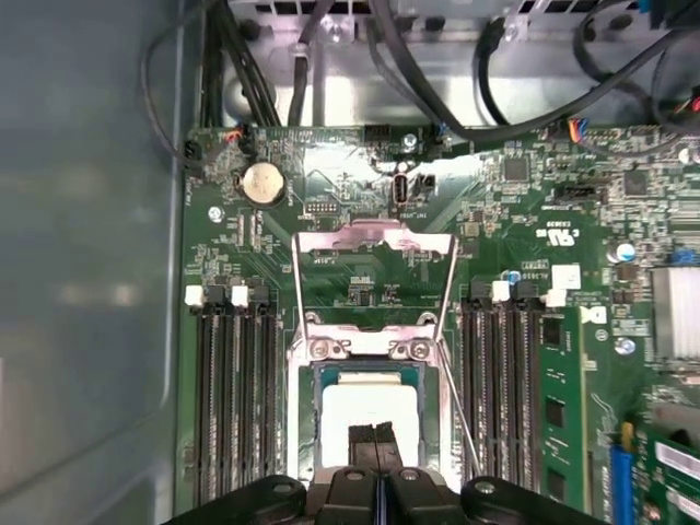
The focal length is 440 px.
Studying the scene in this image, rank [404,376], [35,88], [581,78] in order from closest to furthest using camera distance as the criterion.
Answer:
[35,88], [404,376], [581,78]

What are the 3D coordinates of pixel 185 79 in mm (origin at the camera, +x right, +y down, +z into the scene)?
(-82, -95, 217)

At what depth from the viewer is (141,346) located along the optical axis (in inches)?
6.96

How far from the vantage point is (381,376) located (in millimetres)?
197

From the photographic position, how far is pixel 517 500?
94 millimetres

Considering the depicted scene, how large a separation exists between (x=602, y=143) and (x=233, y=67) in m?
0.194

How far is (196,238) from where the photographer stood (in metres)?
0.211

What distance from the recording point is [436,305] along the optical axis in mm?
206

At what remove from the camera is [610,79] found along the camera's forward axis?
0.196 meters

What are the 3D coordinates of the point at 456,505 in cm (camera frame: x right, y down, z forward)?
(2.4, 5.2, 9.3)

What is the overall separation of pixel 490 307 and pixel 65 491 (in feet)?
0.571

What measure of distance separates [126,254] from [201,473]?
10.8 centimetres

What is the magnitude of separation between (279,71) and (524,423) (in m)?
0.217

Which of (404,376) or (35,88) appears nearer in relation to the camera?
(35,88)

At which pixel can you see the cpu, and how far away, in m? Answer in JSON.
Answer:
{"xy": [371, 404], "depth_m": 0.195}

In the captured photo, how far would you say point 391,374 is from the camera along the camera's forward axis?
0.197m

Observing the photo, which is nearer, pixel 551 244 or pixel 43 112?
pixel 43 112

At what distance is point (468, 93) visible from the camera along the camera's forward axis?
0.750 ft
